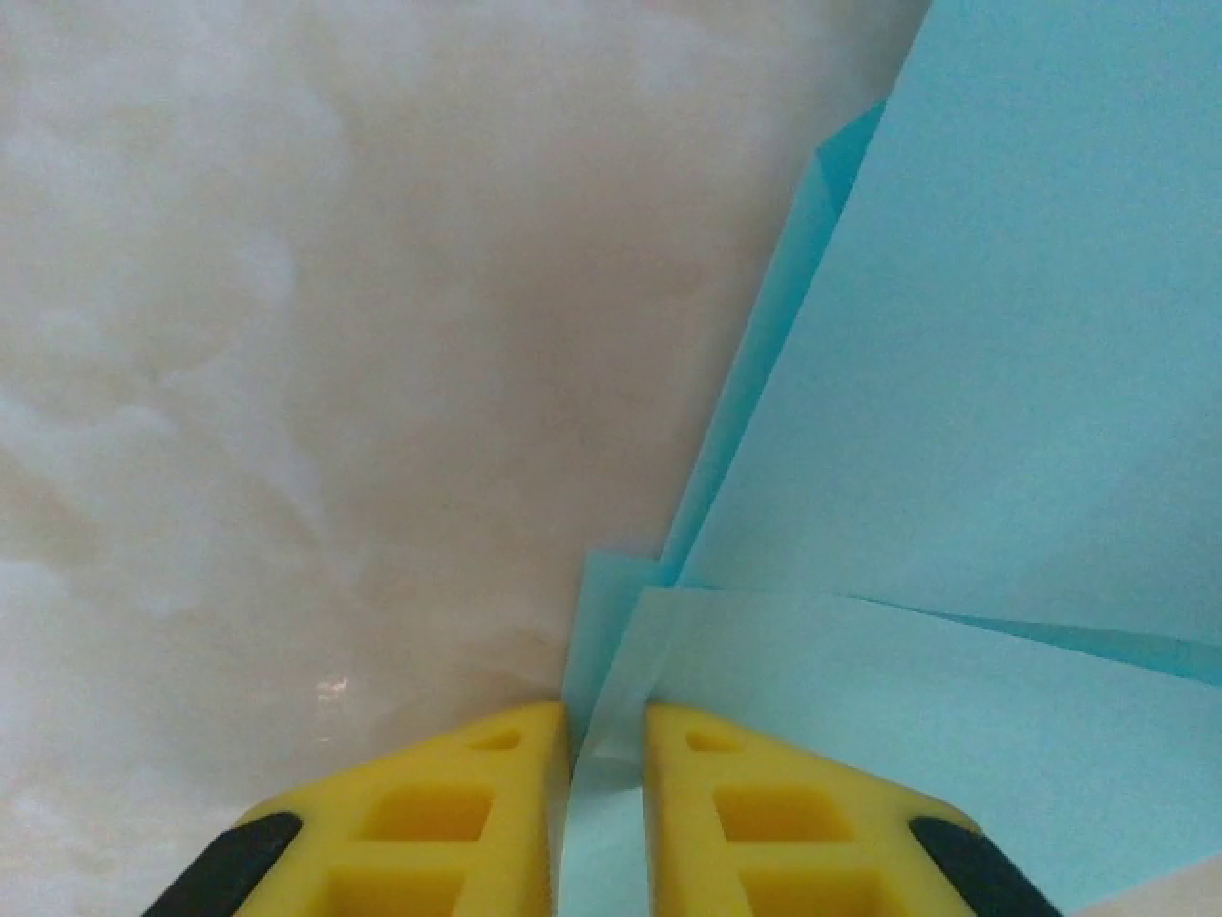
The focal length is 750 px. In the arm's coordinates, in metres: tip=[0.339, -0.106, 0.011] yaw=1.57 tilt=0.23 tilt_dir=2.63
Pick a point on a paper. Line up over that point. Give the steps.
Paper: at (1083, 759)
Spot straight below the gripper: (604, 738)
Error right in the picture ≈ 0.065 m
Error up in the picture ≈ -0.008 m
Picture right, in the arm's axes = (cos(yaw), sin(yaw)) = (cos(1.57), sin(1.57)) = (0.001, 1.000)
Picture up, in the arm's axes = (-sin(yaw), cos(yaw)) = (-1.000, 0.001)
Move = error right × picture right + error up × picture up = 0.065 × (0.001, 1.000) + (-0.008) × (-1.000, 0.001) = (0.008, 0.065) m
Target = tip + move = (0.339, -0.106) + (0.008, 0.065) = (0.347, -0.041) m
Distance to move = √(0.008² + 0.065²) = 0.065 m
Lined up before moving (within 0.02 m)? 0.065 ≥ 0.02, so no
